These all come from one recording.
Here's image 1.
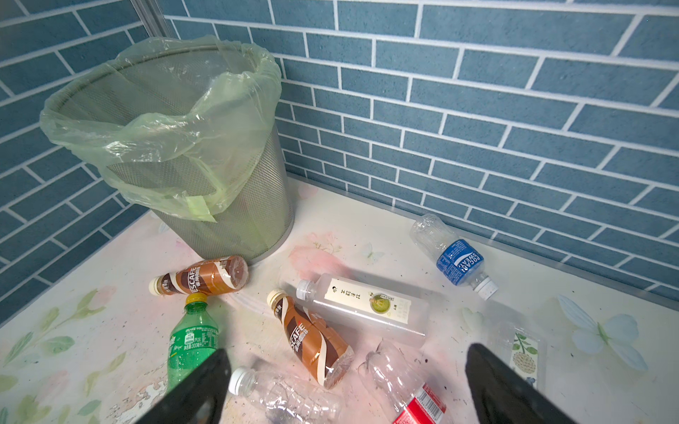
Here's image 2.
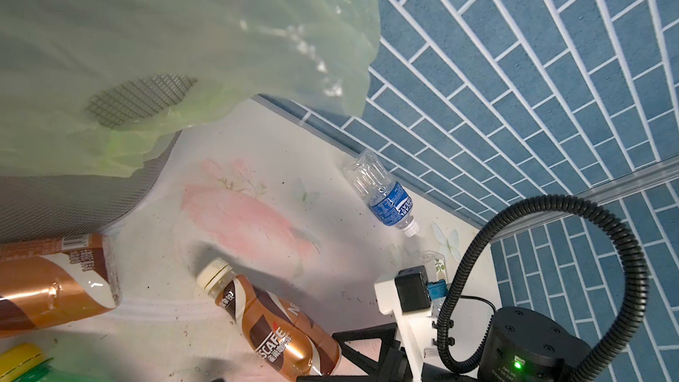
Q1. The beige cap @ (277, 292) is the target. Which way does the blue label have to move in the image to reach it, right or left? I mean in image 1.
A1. left

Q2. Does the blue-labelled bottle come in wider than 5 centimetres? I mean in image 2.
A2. Yes

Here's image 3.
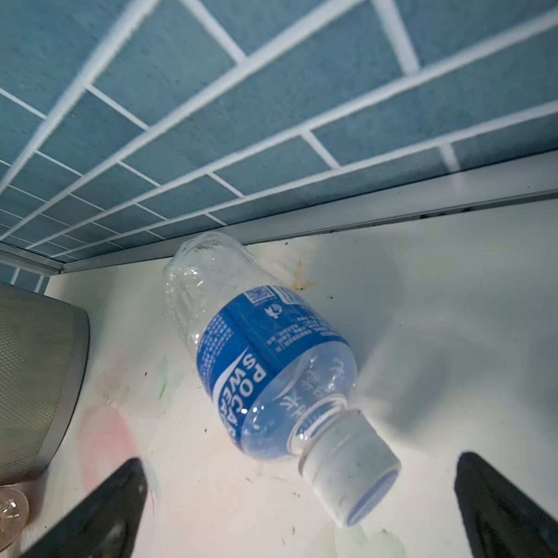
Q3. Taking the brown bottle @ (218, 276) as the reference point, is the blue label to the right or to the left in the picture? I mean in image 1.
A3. right

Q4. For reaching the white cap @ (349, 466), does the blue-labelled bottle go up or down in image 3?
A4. down

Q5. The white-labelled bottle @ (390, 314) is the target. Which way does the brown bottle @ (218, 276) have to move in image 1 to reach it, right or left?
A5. right

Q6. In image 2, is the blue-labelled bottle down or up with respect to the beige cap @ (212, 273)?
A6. up

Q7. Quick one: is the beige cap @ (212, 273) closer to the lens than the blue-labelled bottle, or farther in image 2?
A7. closer

